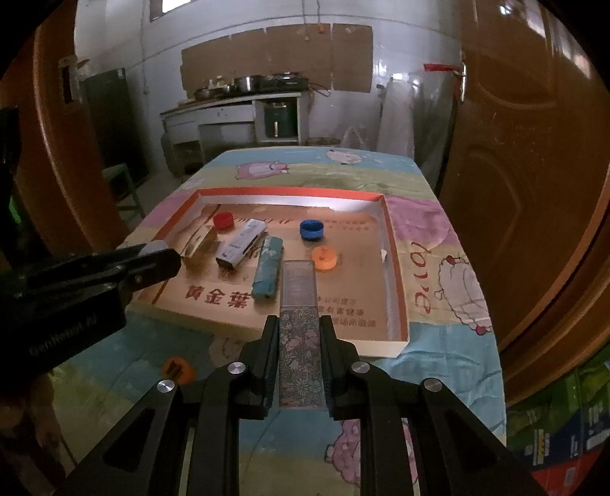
Which is nearer to the camera, would you say: the flowered box at 298,332 or the spot at 244,81? Answer: The flowered box at 298,332
camera to the spot at 312,393 distance pls
(Unit: cm) Round it. Answer: Around 9 cm
Need depth of the spot at 321,127 from the camera. (Unit: cm) Round it. Answer: Around 180 cm
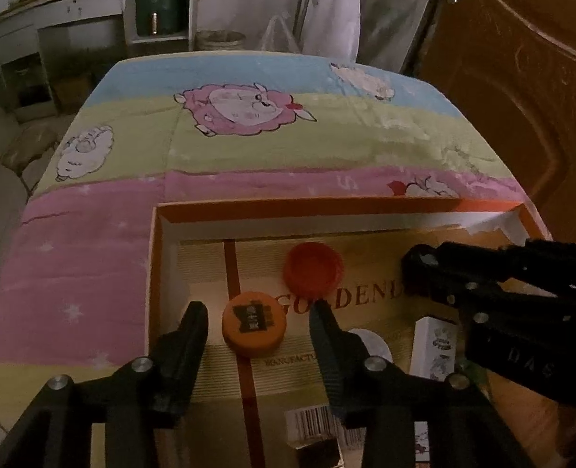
Which is nearer to the camera, would you say: the spot at 209,384 or the red cap at 314,267? Answer: The spot at 209,384
camera to the spot at 306,279 distance pls
(Unit: cm) Round it. Answer: Around 15 cm
Need depth of the shallow orange-rimmed box at 312,206 from the camera. (Unit: cm) Round it. Answer: Around 15 cm
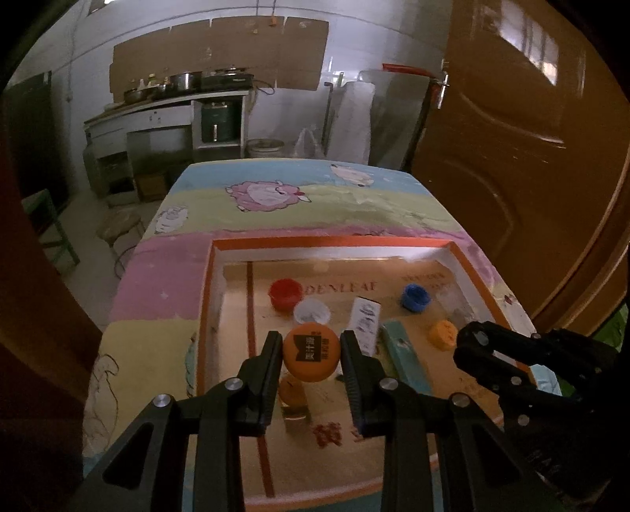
Which is nearer to the camera, would you say: the spot at 374,346 or the orange cap at 312,351? Answer: The orange cap at 312,351
camera to the spot at 470,338 distance pls
(Unit: cm) Round it. Answer: Around 13 cm
Need depth of the spot at 289,87 from the camera. (Unit: cm) Round it. Answer: Around 145 cm
